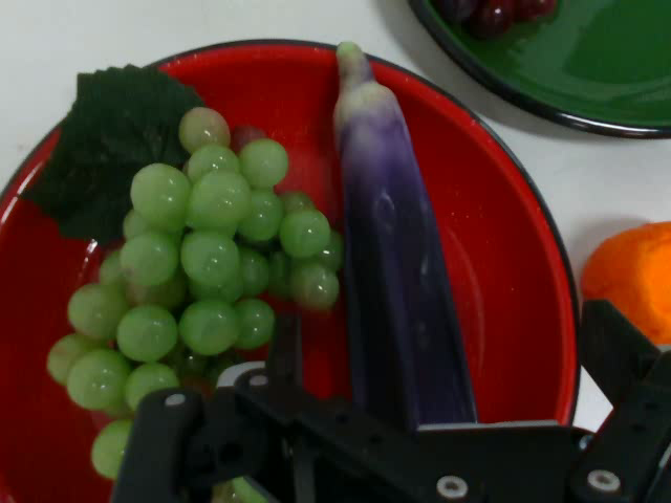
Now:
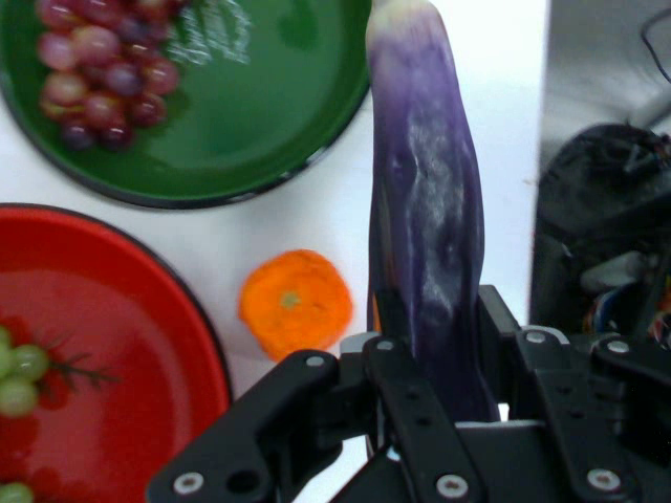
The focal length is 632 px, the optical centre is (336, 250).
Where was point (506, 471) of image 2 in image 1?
on the gripper
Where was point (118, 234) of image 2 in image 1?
[486, 132]
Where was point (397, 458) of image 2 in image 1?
on the gripper
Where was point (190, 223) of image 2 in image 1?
[538, 150]
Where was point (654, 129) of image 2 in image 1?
out of view
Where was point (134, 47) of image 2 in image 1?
out of view
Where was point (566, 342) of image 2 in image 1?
on the gripper
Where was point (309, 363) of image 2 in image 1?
on the gripper
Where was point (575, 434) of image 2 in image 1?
on the gripper
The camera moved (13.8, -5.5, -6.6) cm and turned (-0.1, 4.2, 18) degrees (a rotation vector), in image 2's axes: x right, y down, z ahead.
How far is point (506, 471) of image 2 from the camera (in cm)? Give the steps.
Match in image 1: it moves with the camera, so can't triangulate
Depth by eye ≈ 10.6 cm
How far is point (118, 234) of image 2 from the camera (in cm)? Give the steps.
Match in image 1: (486, 132)
Lens distortion: small
Without the rotation = (486, 132) rotated by (0.1, -4.2, -18) degrees = (395, 99)
Disparity in x = 395 - 118 = 277 px
Pixels from centre = 395 - 336 = 59 px
Depth = (focal length * move right - pixels from centre * move ahead) / disparity = (632 * 13.8 - 59 * (-6.6)) / 277 = (8721.6 - (-389.4)) / 277 = 9111 / 277 = 32.9 cm
